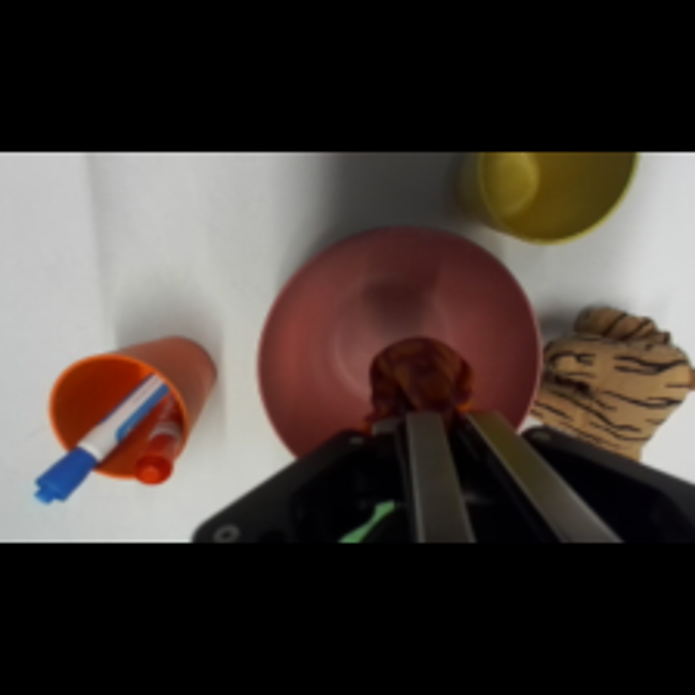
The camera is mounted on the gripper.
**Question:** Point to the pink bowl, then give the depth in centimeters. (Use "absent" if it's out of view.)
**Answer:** [349, 333], 28 cm

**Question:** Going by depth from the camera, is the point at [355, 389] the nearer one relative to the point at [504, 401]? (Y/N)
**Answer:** N

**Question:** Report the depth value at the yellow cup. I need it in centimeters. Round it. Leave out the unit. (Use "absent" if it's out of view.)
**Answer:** 25

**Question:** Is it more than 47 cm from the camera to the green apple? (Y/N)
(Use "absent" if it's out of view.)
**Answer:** absent

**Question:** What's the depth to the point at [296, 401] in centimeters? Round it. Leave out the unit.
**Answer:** 26

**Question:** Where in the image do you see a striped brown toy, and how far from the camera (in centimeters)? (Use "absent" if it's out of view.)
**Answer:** [609, 376], 23 cm

